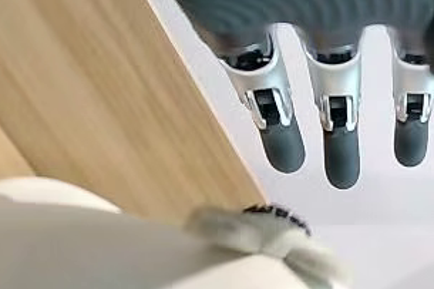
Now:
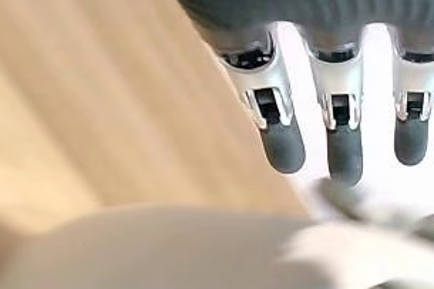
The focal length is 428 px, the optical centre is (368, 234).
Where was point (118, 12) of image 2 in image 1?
out of view
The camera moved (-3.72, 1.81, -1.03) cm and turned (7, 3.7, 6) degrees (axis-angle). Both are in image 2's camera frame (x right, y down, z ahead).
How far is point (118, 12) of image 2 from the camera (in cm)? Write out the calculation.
In image 1: out of view, so can't triangulate
Estimated depth: about 14.5 cm
